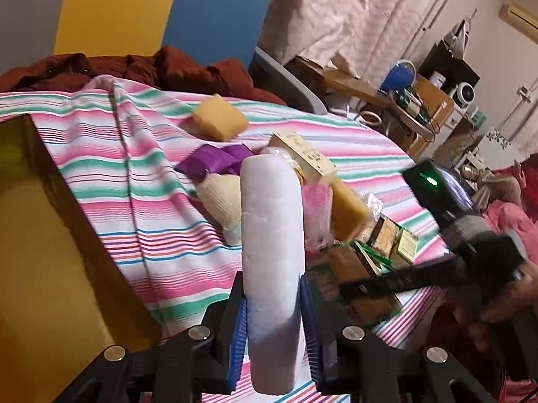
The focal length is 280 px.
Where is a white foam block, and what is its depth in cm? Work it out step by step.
Position in the image: (271, 251)
Edge pixels: (242, 275), (302, 274)
Span in pixels = √((302 - 242)² + (275 - 274)²) = 60 px
Real span ≈ 2.4 cm
Depth = focal length × real span / span in pixels = 280 × 2.4 / 60 = 11.2 cm
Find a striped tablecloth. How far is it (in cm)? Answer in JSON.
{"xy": [173, 206], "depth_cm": 27.5}
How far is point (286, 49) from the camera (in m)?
1.02
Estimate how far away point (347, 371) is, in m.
0.07
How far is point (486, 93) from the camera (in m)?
2.07
